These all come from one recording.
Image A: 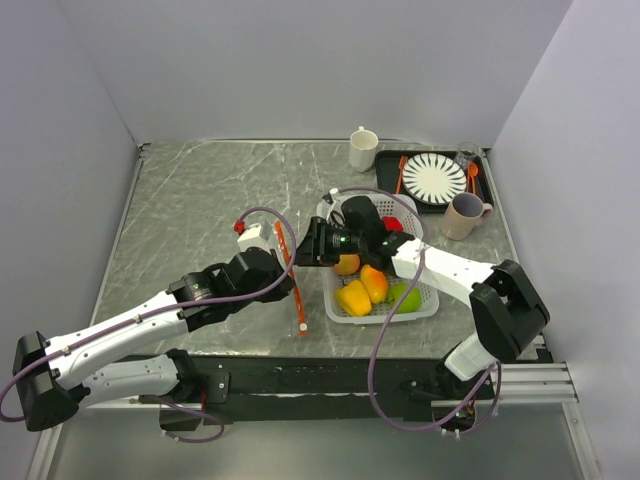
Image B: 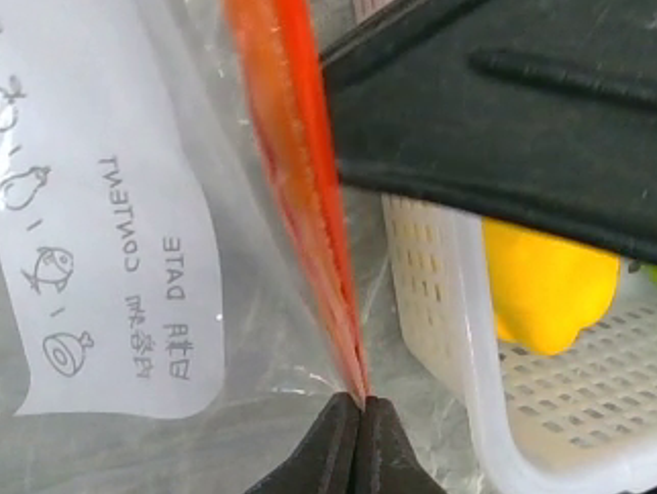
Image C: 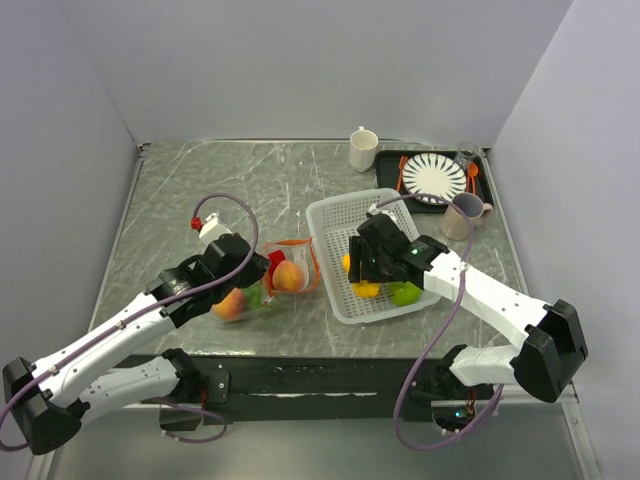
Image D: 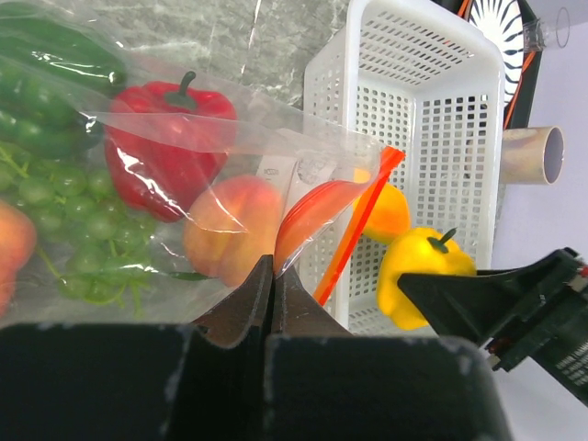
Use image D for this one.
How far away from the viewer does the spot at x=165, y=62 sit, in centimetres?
28.7
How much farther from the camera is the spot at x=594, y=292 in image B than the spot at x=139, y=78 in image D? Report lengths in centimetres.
4.1
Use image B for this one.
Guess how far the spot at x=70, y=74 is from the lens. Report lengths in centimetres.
28.2
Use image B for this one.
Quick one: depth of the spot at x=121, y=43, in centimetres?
28.8
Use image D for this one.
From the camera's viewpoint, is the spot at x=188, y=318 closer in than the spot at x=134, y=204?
No.
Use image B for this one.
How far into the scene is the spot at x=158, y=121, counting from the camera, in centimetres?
29.2
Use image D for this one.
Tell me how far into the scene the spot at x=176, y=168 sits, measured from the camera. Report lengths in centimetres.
23.9
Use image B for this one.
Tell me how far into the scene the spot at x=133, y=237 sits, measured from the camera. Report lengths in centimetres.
28.9
